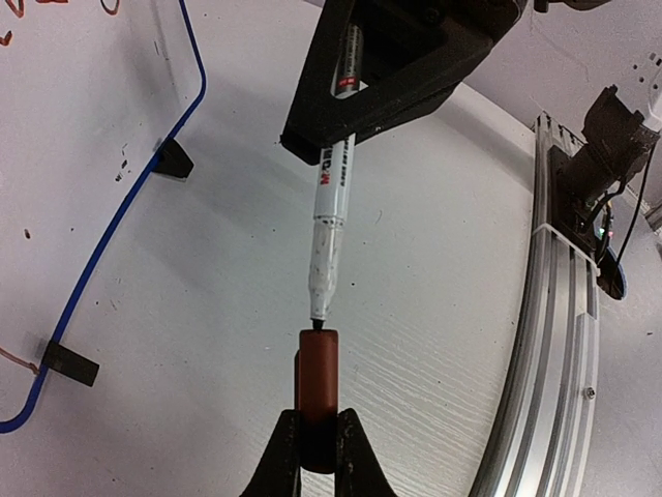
Check whether the distance from the camera to the spot at pixel (193,388) exceeds 30 centimetres.

No.

What distance separates the spot at pixel (190,135) from the spot at pixel (437,327), in centimetres?

24.6 centimetres.

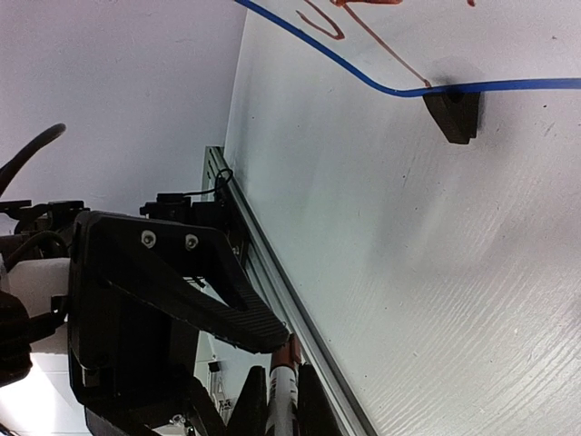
Check whether the distance from the camera to the spot at pixel (144,226) exceeds 17 centimetres.

No.

What distance separates the spot at pixel (234,336) from the spot at pixel (506,382), in centimetres?

14.1 centimetres.

